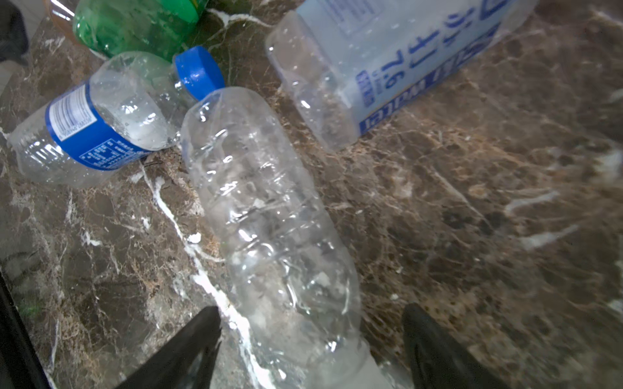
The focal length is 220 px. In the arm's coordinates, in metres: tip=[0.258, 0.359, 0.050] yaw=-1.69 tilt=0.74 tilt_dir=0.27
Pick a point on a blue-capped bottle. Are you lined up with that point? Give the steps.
Blue-capped bottle: pixel (115, 119)
Where the gripper would land if lowered straight down: (328, 295)
Error right in the image: about -0.124 m
Error up in the image: about 0.102 m
Image right, in the arm's axes = (cos(yaw), sin(yaw)) = (cos(-1.69), sin(-1.69)) = (-0.119, -0.993)
Image up, in the arm's axes = (-sin(yaw), cos(yaw)) = (0.993, -0.119)
Move = error right * image right + error up * image up = -0.124 * (-0.119, -0.993) + 0.102 * (0.993, -0.119) = (0.116, 0.111) m
New position = tip + move = (0.258, 0.359) + (0.116, 0.111) = (0.374, 0.470) m
Length of the move = sqrt(0.116^2 + 0.111^2) = 0.161 m
Lined up (within 0.02 m)? 0.161 >= 0.02, so no
